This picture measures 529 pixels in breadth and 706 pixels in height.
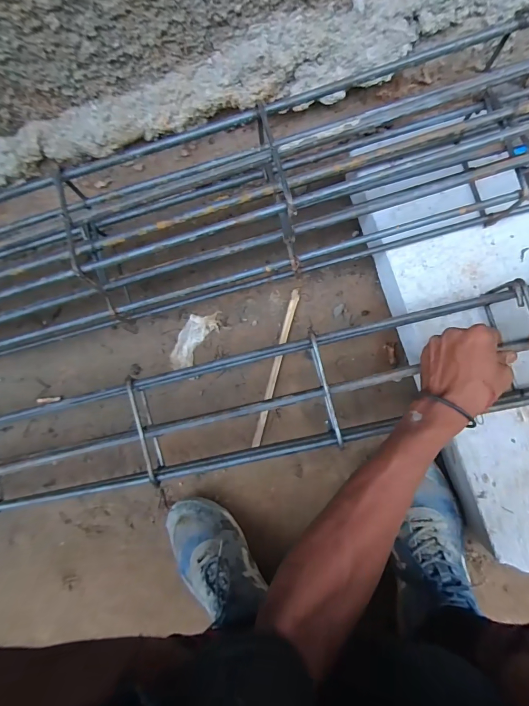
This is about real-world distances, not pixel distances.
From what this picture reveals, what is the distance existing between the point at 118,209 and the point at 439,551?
563 mm

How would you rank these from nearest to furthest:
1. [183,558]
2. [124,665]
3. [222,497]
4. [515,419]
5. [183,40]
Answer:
[124,665], [183,40], [515,419], [183,558], [222,497]

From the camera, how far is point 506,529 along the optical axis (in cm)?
42.0

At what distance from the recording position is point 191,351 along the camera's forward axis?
0.573 meters

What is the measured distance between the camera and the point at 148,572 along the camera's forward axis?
538 millimetres

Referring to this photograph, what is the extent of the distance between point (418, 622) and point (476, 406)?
287 mm

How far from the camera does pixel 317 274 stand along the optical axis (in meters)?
0.562

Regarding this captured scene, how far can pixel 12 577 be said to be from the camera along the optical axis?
591 mm

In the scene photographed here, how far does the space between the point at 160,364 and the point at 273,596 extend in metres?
0.395

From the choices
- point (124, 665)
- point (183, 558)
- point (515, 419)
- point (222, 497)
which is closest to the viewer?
point (124, 665)

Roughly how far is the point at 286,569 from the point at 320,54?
0.548 m

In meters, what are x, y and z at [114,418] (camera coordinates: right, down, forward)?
(-0.260, 0.113, 0.589)

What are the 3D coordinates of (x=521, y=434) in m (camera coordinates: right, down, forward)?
(0.325, 0.102, 0.429)

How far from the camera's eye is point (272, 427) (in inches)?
21.54

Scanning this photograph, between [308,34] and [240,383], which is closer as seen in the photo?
[308,34]

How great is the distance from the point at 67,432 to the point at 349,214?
566 millimetres

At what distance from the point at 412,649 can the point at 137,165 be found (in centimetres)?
67.1

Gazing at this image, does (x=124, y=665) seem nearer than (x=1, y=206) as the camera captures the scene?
Yes

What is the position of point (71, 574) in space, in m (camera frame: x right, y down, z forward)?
(-0.325, 0.372, 0.571)

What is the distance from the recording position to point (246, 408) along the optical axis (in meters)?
0.427

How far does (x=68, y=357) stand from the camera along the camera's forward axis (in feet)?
1.955

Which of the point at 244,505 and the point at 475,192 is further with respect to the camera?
the point at 244,505

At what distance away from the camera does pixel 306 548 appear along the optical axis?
0.291 meters
